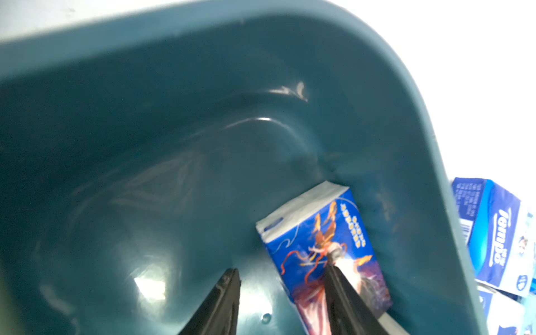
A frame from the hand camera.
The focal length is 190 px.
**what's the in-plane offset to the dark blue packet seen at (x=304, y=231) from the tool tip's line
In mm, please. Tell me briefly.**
Shift it 13mm right and 22mm up.

